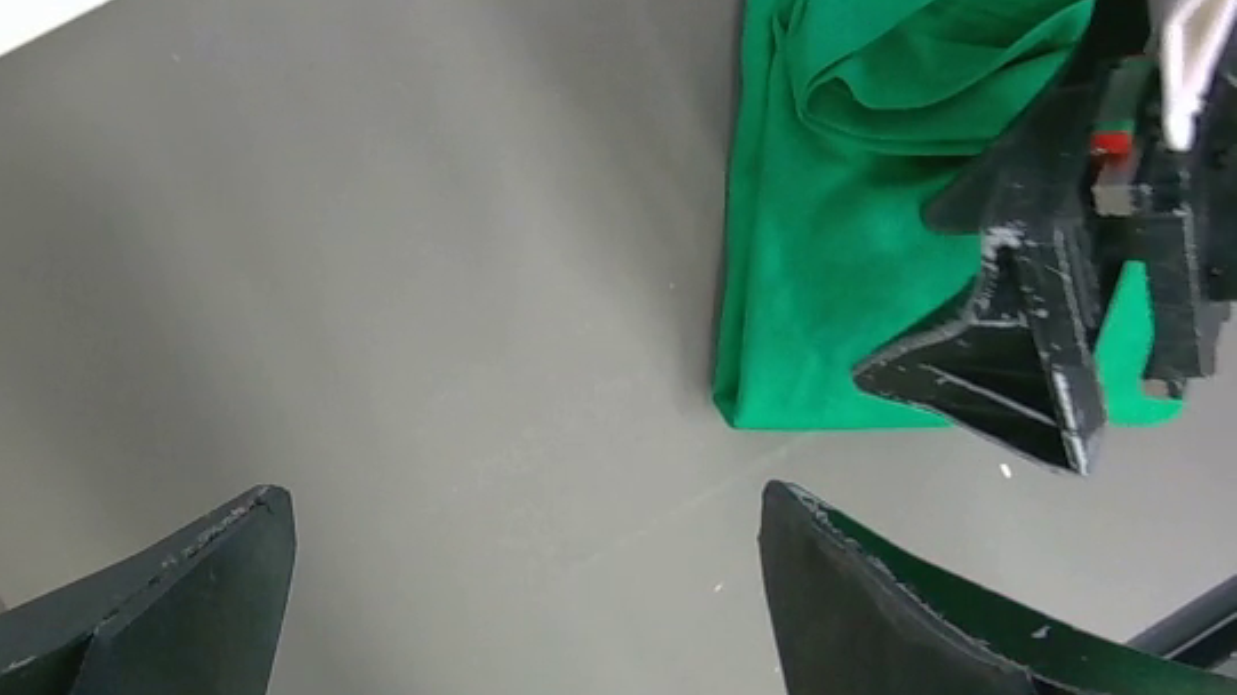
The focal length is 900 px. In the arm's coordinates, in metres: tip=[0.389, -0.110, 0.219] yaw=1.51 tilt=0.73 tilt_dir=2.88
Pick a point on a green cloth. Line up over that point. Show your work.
Green cloth: at (904, 30)
Where the gripper would land: (440, 363)
Gap right in the image ~ 0.176 m
Gap up in the image ~ 0.123 m
Image right, in the arm's axes = (cos(yaw), sin(yaw)) = (cos(1.51), sin(1.51)) = (0.061, 0.998)
Image up, in the arm's axes = (-sin(yaw), cos(yaw)) = (-0.998, 0.061)
Move = gap right * image right + gap up * image up = 0.176 * (0.061, 0.998) + 0.123 * (-0.998, 0.061) = (-0.112, 0.183) m
New position = tip + move = (0.389, -0.110) + (-0.112, 0.183) = (0.277, 0.073) m
Length of the move = sqrt((-0.112)**2 + 0.183**2) = 0.215 m
Already lined up (within 0.02 m)? 0.215 >= 0.02, so no
